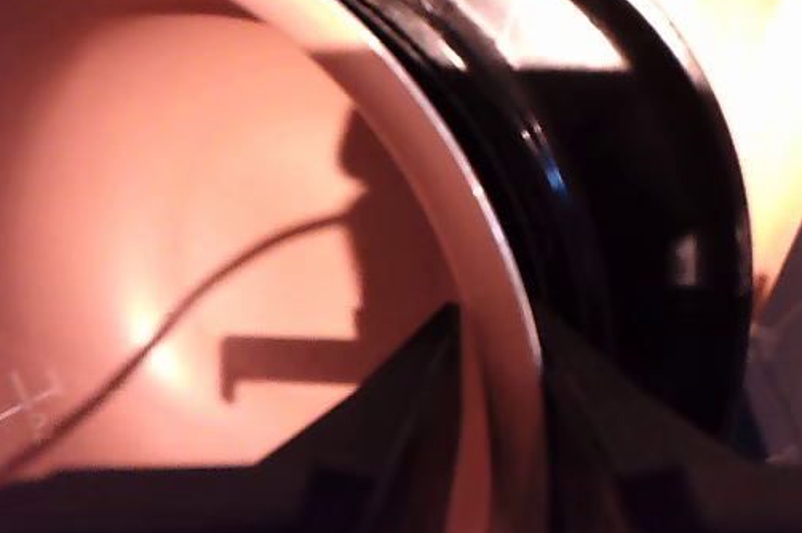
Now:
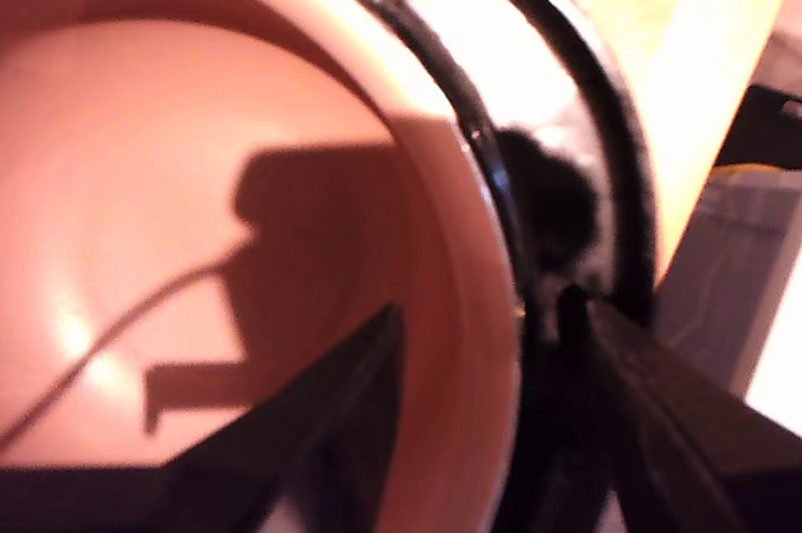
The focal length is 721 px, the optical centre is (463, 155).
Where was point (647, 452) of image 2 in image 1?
on the gripper
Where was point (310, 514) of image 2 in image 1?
on the gripper
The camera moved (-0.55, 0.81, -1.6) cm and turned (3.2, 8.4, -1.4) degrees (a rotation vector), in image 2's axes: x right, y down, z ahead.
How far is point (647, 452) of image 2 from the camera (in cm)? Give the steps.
Same point in image 1: it moves with the camera, so can't triangulate
Depth by eye ≈ 9.7 cm
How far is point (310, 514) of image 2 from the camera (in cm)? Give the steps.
Same point in image 1: it moves with the camera, so can't triangulate
Depth by eye ≈ 8.5 cm
